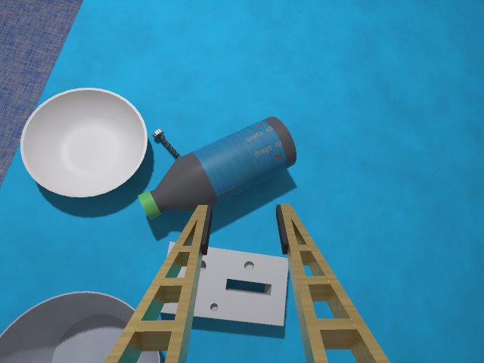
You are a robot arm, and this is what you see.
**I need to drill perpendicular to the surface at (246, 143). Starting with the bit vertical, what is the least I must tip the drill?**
14°

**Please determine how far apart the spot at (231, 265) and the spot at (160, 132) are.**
185mm

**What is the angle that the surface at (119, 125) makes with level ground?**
33°

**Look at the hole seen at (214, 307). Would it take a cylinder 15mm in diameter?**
No

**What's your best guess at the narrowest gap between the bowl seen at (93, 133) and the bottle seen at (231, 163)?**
22mm

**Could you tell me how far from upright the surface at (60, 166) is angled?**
56°

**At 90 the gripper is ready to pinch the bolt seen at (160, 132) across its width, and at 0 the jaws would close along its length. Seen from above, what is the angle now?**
48°

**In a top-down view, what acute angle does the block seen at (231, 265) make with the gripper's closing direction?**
8°

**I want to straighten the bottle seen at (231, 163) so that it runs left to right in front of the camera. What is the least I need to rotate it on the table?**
29°

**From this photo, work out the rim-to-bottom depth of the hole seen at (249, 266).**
7mm

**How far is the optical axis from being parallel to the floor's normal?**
18°

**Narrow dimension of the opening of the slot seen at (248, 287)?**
12mm

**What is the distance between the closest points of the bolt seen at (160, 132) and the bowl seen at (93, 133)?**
16mm

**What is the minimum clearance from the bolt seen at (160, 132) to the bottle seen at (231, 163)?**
17mm

